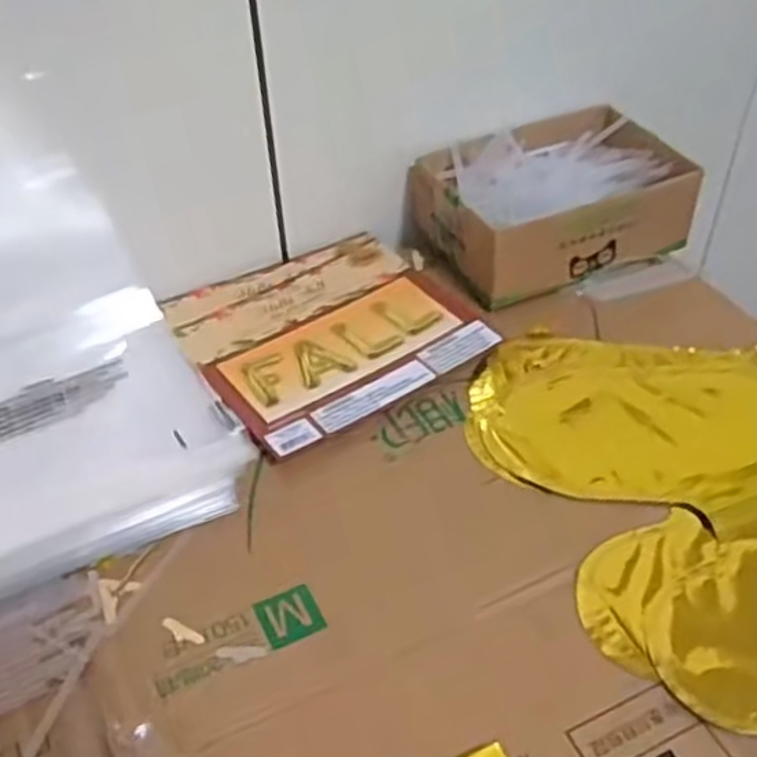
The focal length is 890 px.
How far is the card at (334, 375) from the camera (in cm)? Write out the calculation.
Edge pixels: (236, 416), (471, 305)
Physical size ≈ 18.6 cm
Size in pixels = sqrt((471 - 236)^2 + (416 - 305)^2) = 260 px
Distance from the camera = focal length * physical size / size in pixels = 890 * 18.6 / 260 = 63.7 cm
